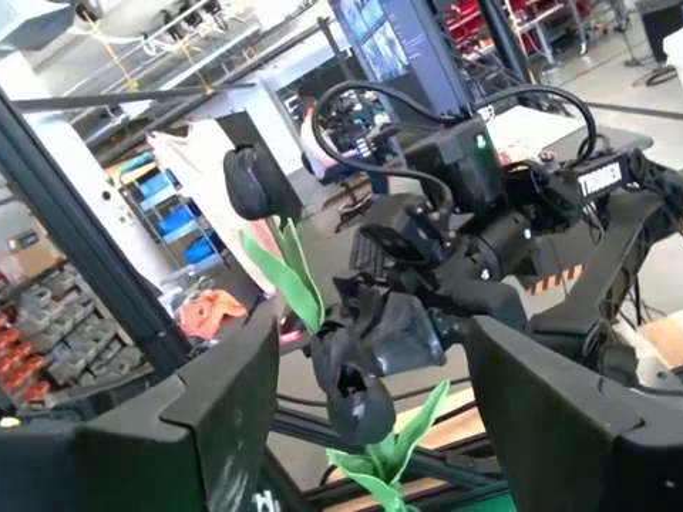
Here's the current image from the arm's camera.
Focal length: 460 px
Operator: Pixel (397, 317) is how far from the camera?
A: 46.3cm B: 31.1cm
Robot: B
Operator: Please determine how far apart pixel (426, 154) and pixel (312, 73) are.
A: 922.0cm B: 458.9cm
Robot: B
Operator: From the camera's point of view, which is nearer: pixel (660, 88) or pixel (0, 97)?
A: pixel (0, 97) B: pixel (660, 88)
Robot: A
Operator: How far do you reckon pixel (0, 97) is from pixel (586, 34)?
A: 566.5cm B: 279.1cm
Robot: A
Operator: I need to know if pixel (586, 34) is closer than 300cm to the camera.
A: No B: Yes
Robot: A
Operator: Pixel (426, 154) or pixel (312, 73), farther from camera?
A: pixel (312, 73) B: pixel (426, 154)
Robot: A
